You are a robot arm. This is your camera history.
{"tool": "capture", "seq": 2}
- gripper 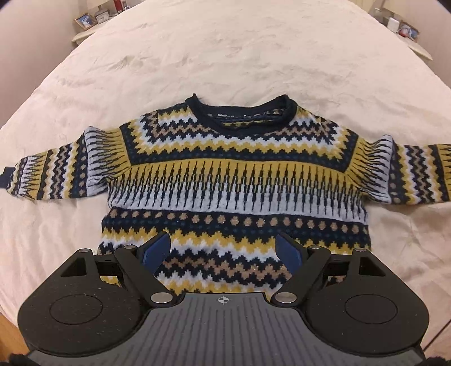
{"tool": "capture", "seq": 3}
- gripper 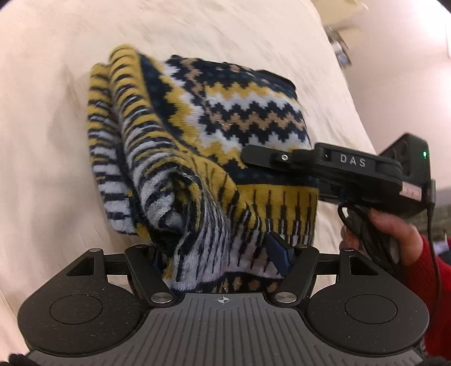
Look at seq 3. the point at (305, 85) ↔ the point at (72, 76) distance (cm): 52.8
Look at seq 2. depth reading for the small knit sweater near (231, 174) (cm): 29.7
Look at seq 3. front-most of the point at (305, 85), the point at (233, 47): point at (233, 47)
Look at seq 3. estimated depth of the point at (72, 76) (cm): 11.3
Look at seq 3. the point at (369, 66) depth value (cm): 135.2
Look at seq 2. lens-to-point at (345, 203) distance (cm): 26.1
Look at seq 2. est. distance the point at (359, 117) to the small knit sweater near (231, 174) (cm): 28.7
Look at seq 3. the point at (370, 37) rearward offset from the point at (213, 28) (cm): 92.3
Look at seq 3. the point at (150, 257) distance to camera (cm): 9.3
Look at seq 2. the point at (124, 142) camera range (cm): 33.4
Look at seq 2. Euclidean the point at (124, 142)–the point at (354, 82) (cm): 52.7
